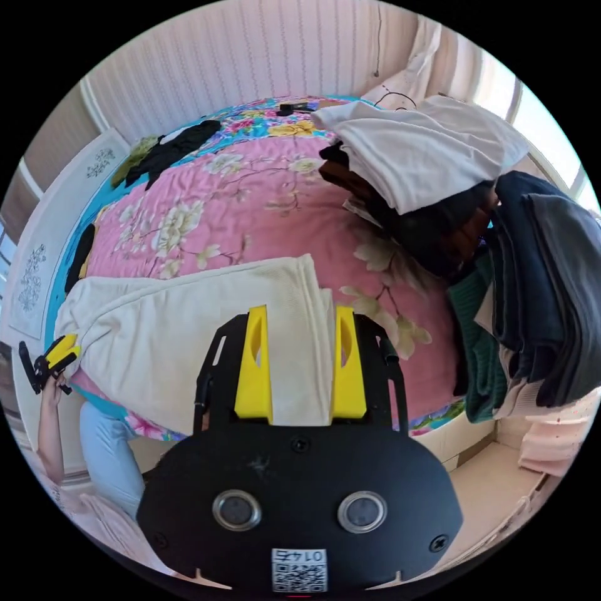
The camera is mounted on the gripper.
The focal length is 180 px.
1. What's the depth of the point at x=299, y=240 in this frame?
Approximately 27.9 centimeters.
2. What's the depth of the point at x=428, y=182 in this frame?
Approximately 12.1 centimeters.
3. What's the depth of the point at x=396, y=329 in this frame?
Approximately 22.8 centimeters.
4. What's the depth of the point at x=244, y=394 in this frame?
Approximately 6.4 centimeters.
